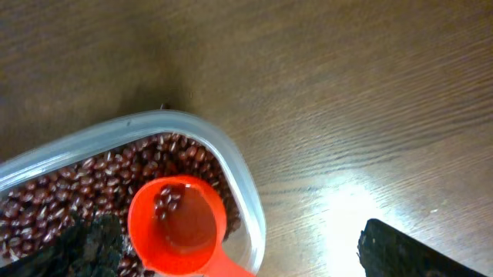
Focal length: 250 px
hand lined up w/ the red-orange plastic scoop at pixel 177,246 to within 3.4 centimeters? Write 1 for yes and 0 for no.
0
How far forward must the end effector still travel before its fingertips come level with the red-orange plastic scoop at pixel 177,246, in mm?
roughly 46 millimeters
